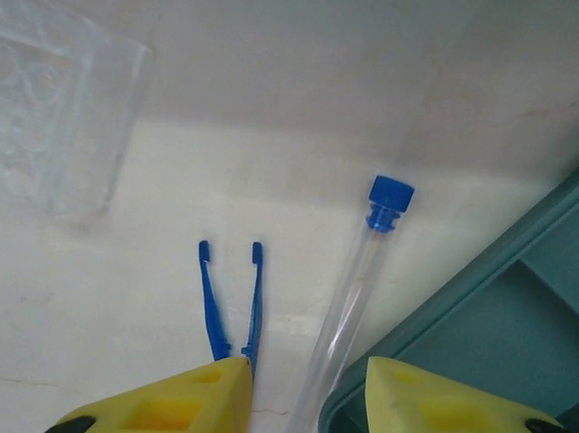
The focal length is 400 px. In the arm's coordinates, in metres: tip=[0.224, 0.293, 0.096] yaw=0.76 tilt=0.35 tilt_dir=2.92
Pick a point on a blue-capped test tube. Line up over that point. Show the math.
Blue-capped test tube: at (347, 312)
Where the gripper would land: (345, 283)
Gap right in the picture ≈ 0.000 m
Gap up in the picture ≈ -0.013 m
Picture right, in the arm's axes = (cos(yaw), sin(yaw)) = (cos(0.76), sin(0.76)) = (0.725, 0.689)
Picture up, in the arm's axes = (-sin(yaw), cos(yaw)) = (-0.689, 0.725)
Move = gap right × picture right + gap up × picture up = 0.000 × (0.725, 0.689) + (-0.013) × (-0.689, 0.725) = (0.009, -0.009) m
New position = tip + move = (0.224, 0.293) + (0.009, -0.009) = (0.233, 0.284) m
Length of the move = √(0.009² + (-0.009)²) = 0.013 m
Lined up before the move (within 0.02 m)? 0.013 < 0.02, so yes
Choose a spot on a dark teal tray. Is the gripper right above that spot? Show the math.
Dark teal tray: at (507, 347)
Where the gripper would land: (345, 283)
Gap right in the picture ≈ 0.066 m
Gap up in the picture ≈ -0.022 m
Picture right, in the arm's axes = (cos(yaw), sin(yaw)) = (cos(0.76), sin(0.76)) = (0.725, 0.689)
Picture up, in the arm's axes = (-sin(yaw), cos(yaw)) = (-0.689, 0.725)
Move = gap right × picture right + gap up × picture up = 0.066 × (0.725, 0.689) + (-0.022) × (-0.689, 0.725) = (0.063, 0.030) m
New position = tip + move = (0.224, 0.293) + (0.063, 0.030) = (0.287, 0.323) m
Length of the move = √(0.063² + 0.030²) = 0.070 m
Lined up (within 0.02 m)? 0.070 ≥ 0.02, so no
